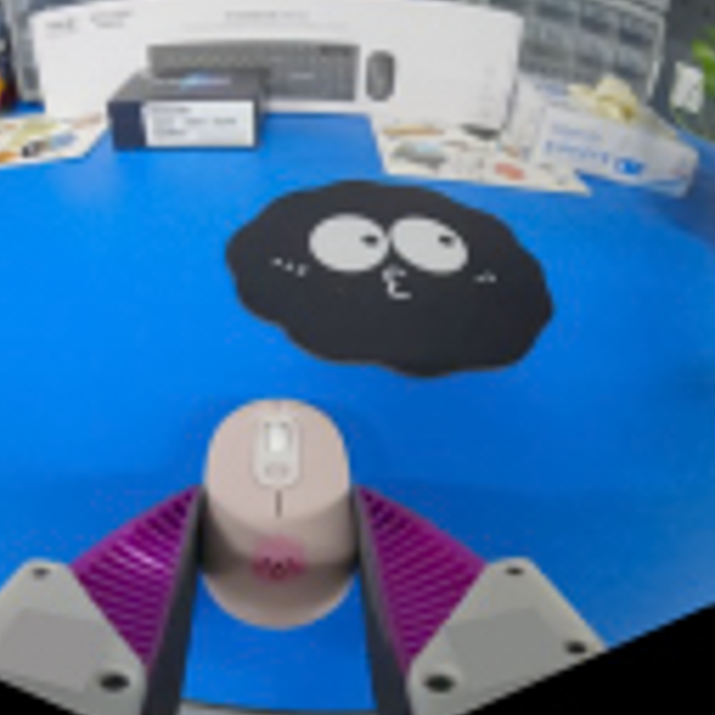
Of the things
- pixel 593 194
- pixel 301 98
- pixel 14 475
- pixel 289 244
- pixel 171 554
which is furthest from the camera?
pixel 301 98

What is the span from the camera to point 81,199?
13.66 inches

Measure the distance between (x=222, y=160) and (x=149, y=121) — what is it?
8.3 centimetres

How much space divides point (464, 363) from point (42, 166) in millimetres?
427

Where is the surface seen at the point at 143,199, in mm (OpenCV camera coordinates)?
(-168, -124, 351)

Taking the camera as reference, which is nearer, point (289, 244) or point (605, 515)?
point (605, 515)

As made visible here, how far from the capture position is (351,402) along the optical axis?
24.8 cm

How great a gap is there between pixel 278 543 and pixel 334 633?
7.1 centimetres

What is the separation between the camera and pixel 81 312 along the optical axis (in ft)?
0.869

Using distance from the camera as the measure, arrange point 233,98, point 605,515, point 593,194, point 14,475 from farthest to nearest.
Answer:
point 593,194, point 233,98, point 605,515, point 14,475

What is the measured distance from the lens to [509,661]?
7.3 centimetres

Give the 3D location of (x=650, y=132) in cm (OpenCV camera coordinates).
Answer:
(33.3, -22.6, 42.2)

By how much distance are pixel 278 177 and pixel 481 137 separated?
0.789ft

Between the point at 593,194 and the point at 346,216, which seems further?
the point at 593,194

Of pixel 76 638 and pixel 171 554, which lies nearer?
pixel 76 638

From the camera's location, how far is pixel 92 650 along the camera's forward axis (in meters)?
0.068

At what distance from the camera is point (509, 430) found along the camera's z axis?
0.805 ft

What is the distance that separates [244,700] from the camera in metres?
0.148

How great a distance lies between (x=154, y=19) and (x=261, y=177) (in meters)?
0.229

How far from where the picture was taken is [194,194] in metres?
0.360

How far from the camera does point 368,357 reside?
0.874 ft

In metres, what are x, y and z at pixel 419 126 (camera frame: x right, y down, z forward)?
(0.074, -0.242, 0.484)

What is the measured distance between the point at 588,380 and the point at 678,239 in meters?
0.260
